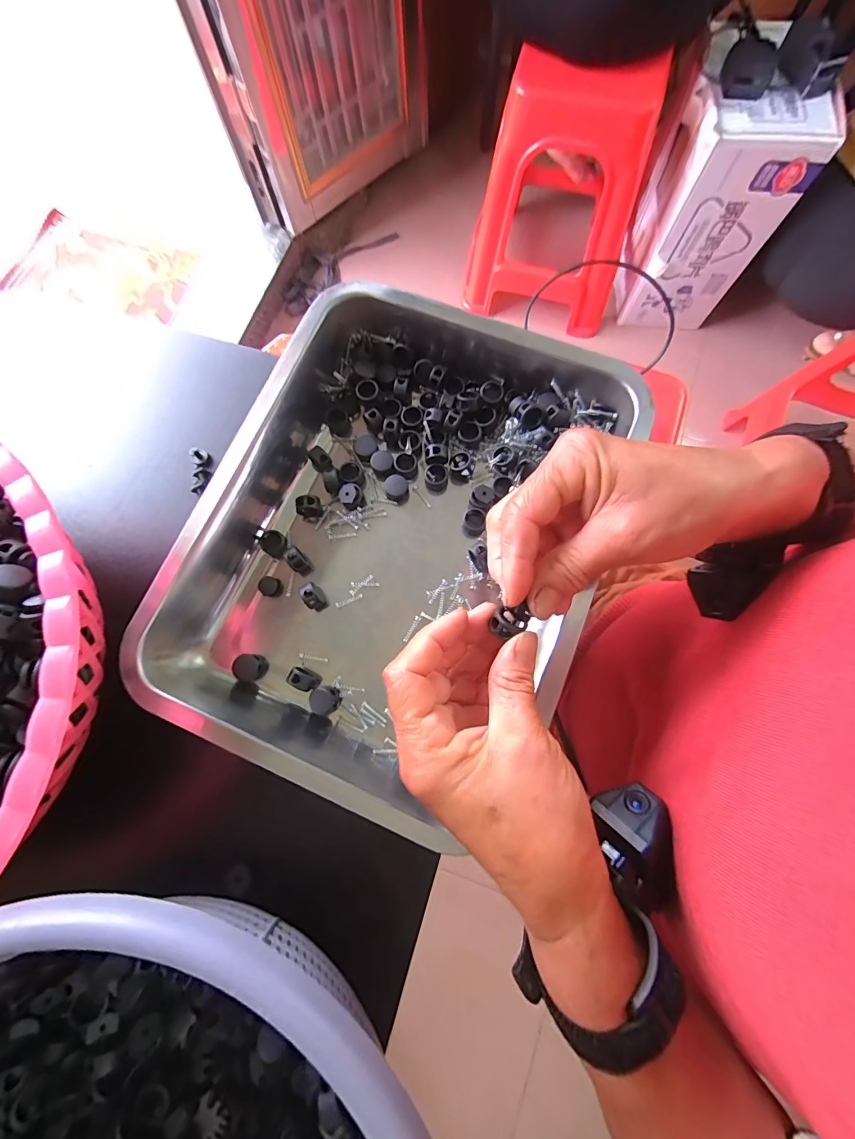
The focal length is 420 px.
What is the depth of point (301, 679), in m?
0.26
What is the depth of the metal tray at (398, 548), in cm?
28.0
